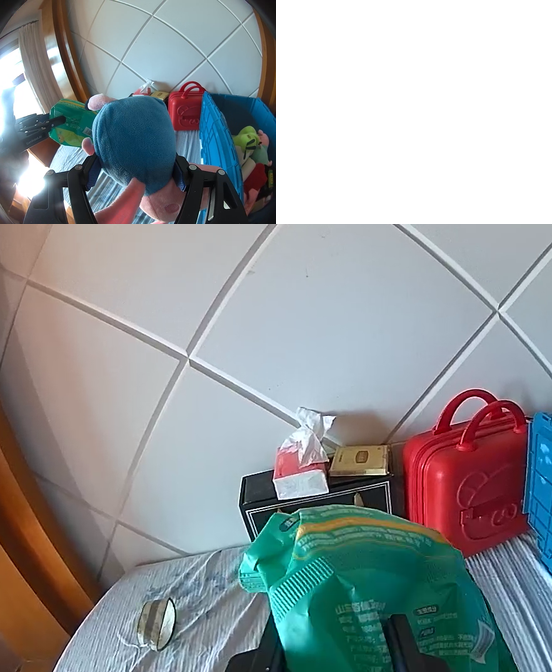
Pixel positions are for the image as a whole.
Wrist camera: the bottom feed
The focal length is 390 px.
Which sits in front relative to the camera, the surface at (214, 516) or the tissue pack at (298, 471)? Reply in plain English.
Looking at the surface at (214, 516) and the tissue pack at (298, 471), the camera sits closer to the tissue pack at (298, 471).
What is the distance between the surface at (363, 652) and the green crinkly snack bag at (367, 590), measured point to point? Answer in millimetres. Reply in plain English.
The green crinkly snack bag at (367, 590) lies at a distance from the surface at (363, 652) of about 19 mm.
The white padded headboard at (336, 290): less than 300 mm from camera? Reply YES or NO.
NO
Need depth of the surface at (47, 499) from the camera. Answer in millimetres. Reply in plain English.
The camera is separated from the surface at (47, 499) by 841 mm.
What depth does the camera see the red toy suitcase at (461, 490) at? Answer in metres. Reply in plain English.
The red toy suitcase at (461, 490) is at a depth of 0.564 m.
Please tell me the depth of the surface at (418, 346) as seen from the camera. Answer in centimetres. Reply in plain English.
Along the camera's viewing axis, the surface at (418, 346) is 68.0 cm out.
